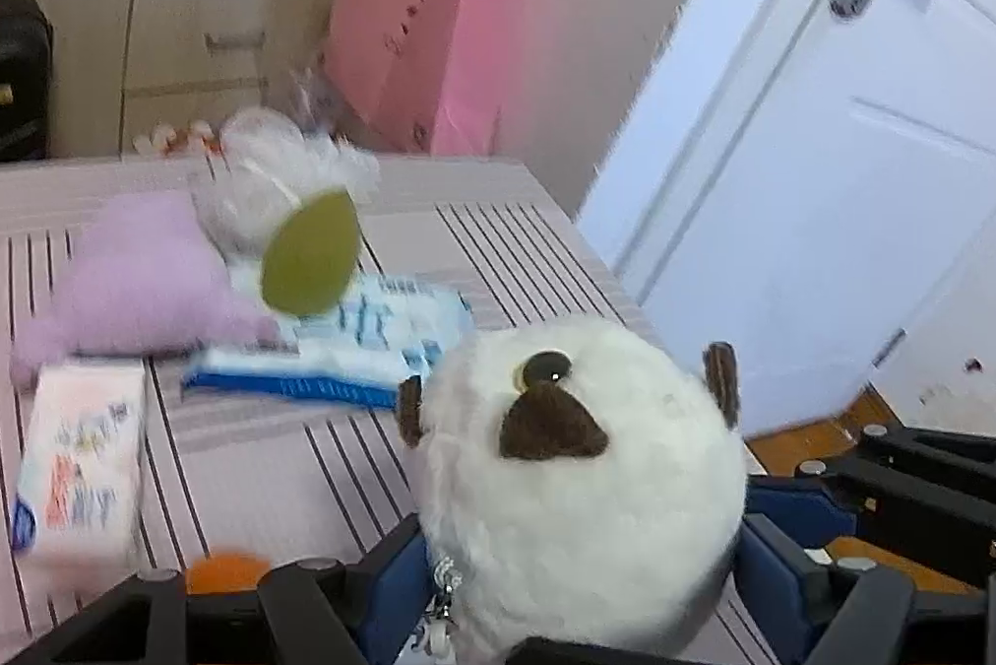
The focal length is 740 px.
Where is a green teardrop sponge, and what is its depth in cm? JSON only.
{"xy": [311, 257], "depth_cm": 28.8}
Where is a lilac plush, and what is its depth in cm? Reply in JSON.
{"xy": [141, 284], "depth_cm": 24.7}
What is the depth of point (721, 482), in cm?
13.2
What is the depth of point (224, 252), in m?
0.304
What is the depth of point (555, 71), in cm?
71.0
